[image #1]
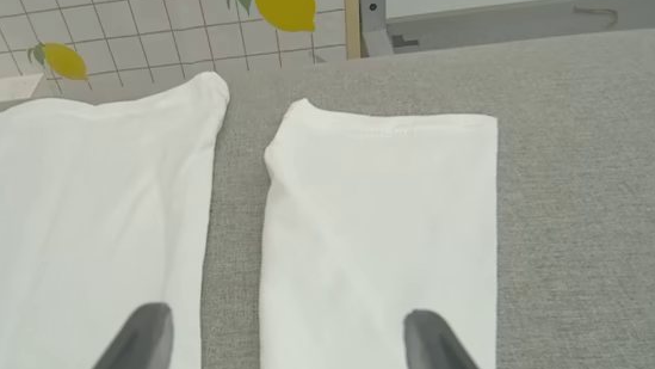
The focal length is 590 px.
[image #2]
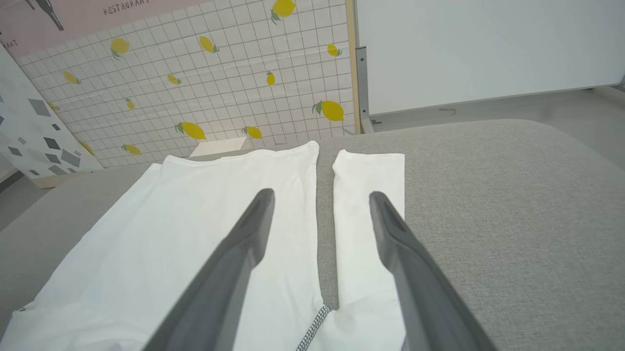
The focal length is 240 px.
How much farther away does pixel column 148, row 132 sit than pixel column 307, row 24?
290 millimeters

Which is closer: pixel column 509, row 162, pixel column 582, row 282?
Pixel column 582, row 282

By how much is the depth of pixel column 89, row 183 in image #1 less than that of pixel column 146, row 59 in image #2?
565 millimeters

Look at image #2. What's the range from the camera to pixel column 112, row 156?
1150 millimeters

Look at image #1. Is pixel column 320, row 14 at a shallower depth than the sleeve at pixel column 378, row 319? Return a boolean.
False

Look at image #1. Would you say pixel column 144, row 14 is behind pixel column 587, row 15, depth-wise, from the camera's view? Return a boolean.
False

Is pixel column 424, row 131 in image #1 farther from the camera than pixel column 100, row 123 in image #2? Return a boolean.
False

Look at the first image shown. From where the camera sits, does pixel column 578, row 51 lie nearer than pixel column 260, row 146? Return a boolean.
False

